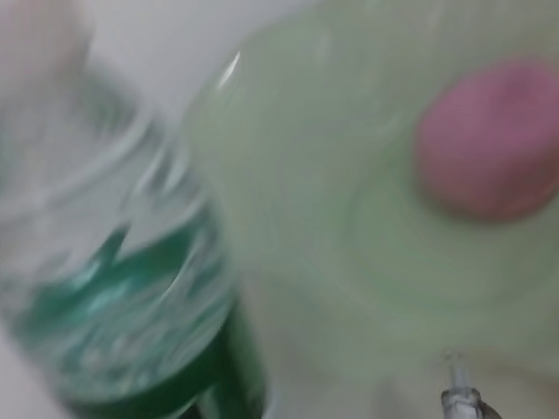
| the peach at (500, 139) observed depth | 27.8 cm. |
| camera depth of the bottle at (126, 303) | 17.0 cm. |
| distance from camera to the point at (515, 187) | 28.2 cm. |
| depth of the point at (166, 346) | 18.1 cm. |
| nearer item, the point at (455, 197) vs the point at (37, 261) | The point at (37, 261). |
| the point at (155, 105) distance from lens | 37.9 cm. |
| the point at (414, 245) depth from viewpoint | 29.0 cm. |
